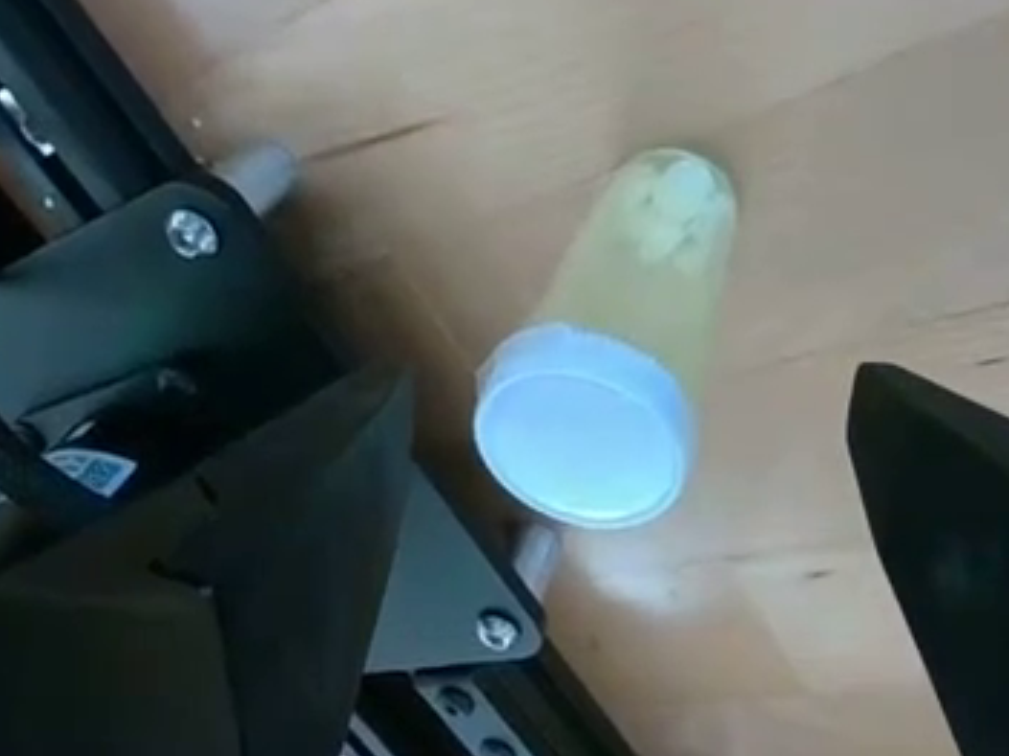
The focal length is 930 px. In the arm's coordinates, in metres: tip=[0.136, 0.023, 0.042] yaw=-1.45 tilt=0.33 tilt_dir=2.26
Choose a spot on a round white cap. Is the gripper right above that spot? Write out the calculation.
Round white cap: pixel (584, 432)
Spot straight below the gripper: (635, 408)
Error right in the image ≈ -0.006 m
Error up in the image ≈ -0.004 m
Image right, in the arm's axes = (cos(yaw), sin(yaw)) = (cos(-1.45), sin(-1.45)) = (0.121, -0.993)
Image up, in the arm's axes = (-sin(yaw), cos(yaw)) = (0.993, 0.121)
Move = error right * image right + error up * image up = -0.006 * (0.121, -0.993) + (-0.004) * (0.993, 0.121) = (-0.005, 0.005) m
Goal = tip + move = (0.136, 0.023) + (-0.005, 0.005) = (0.131, 0.028) m
Distance to move = sqrt((-0.005)^2 + 0.005^2) = 0.007 m
Lined up (within 0.02 m)? 0.007 < 0.02, so yes
